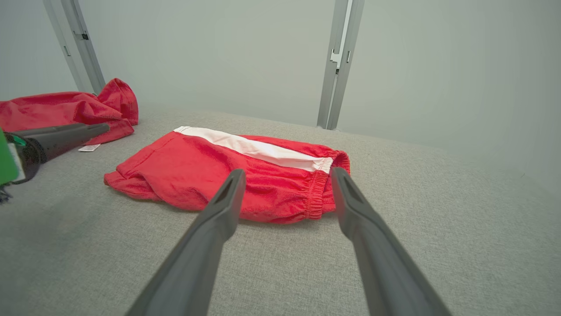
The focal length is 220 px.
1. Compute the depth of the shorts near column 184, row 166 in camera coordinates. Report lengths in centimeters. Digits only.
31.2
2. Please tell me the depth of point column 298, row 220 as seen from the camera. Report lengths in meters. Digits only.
0.248
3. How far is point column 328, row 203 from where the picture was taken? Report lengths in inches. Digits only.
10.1
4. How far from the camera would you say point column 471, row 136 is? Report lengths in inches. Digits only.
27.9
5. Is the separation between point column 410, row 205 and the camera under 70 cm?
yes
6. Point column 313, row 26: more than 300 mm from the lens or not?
yes
